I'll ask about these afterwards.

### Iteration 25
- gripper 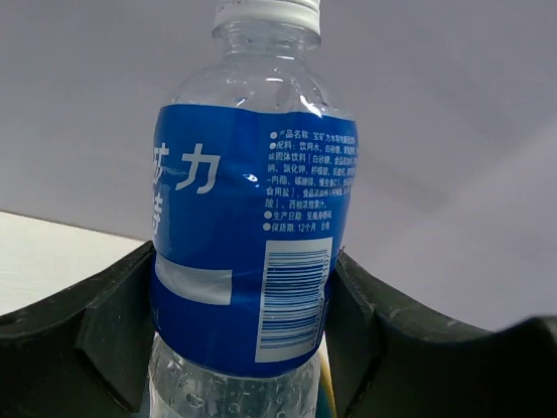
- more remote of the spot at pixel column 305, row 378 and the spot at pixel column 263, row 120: the spot at pixel column 305, row 378
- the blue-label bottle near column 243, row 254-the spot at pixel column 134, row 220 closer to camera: the blue-label bottle near column 243, row 254
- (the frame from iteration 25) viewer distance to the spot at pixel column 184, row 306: 10.2 centimeters

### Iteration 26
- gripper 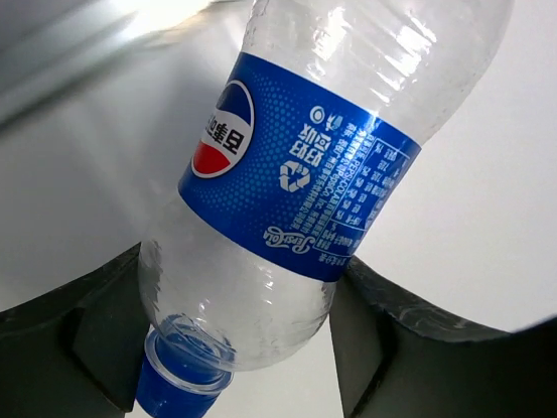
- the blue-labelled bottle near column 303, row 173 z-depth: 9.9 centimeters
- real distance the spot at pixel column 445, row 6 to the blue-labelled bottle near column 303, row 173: 5.2 centimeters
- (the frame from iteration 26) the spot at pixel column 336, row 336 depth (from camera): 12.7 centimeters
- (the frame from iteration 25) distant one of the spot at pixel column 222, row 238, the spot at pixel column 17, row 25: the spot at pixel column 17, row 25
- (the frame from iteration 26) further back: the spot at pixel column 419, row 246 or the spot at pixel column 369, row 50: the spot at pixel column 419, row 246
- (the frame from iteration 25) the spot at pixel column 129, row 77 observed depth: 46.5 centimeters
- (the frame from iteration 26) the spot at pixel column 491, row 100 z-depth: 20.9 centimeters
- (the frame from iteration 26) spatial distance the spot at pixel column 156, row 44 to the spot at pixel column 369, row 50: 9.8 centimeters
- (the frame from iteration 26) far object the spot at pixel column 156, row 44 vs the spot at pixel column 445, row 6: the spot at pixel column 156, row 44
